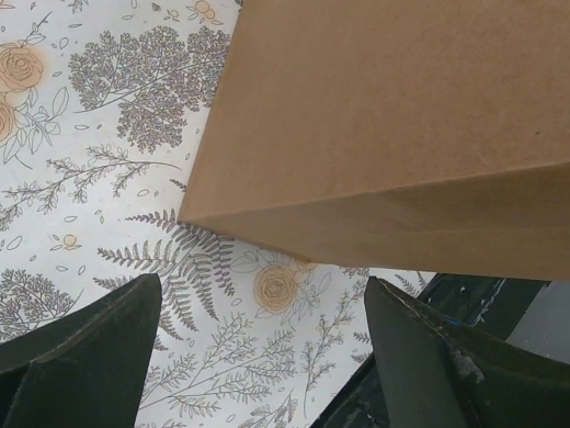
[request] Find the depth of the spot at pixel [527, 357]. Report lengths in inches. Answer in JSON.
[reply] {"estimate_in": 3.2}
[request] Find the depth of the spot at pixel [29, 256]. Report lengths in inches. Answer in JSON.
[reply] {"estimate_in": 10.5}
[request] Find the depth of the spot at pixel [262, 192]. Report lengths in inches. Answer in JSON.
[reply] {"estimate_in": 8.3}
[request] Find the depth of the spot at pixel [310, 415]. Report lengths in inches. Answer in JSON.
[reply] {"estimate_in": 14.1}
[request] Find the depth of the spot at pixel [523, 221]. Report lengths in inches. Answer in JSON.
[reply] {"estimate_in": 5.3}
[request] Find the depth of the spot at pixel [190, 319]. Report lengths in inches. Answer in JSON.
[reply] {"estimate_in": 12.4}
